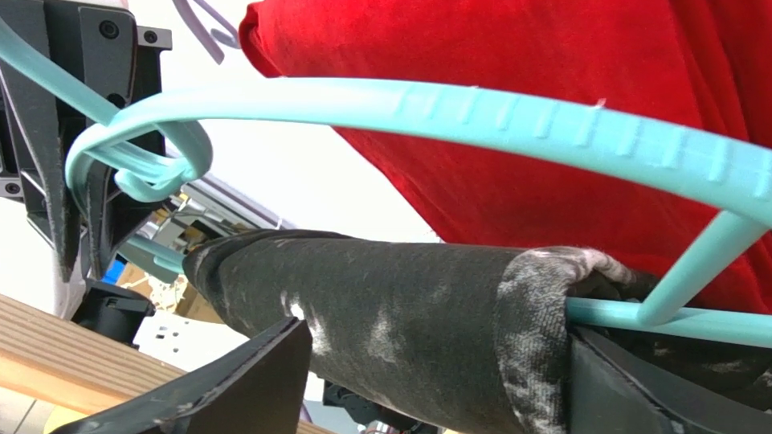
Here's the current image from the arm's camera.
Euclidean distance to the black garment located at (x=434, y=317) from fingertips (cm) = 0.5
